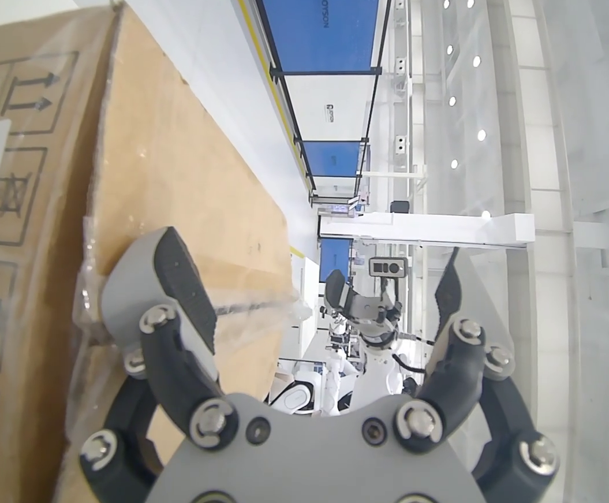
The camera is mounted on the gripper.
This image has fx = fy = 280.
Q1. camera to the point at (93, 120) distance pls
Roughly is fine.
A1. 0.1 metres

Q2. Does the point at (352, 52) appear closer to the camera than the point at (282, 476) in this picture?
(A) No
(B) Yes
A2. (A) No

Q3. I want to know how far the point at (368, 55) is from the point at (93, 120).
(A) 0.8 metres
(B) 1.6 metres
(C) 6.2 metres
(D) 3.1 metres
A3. (D) 3.1 metres

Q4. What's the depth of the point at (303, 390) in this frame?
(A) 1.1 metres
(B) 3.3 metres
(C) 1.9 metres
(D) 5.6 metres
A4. (C) 1.9 metres

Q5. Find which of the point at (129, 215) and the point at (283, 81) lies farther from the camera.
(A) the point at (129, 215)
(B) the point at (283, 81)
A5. (B) the point at (283, 81)

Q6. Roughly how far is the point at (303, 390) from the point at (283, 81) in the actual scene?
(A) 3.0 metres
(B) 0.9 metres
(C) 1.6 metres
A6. (A) 3.0 metres

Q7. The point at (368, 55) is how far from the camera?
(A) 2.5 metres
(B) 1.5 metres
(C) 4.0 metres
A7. (A) 2.5 metres

